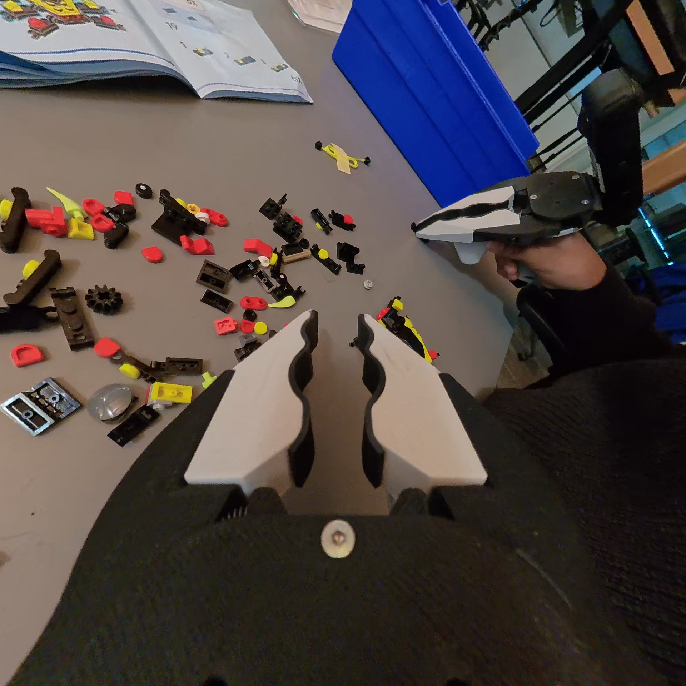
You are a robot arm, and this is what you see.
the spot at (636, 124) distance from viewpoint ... 0.21 m
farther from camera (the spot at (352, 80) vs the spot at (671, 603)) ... The spot at (352, 80)
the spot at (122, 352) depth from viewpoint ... 0.13 m
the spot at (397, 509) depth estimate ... 0.06 m
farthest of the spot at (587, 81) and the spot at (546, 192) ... The spot at (587, 81)
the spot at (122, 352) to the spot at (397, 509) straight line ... 0.13 m
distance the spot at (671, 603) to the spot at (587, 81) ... 5.31 m
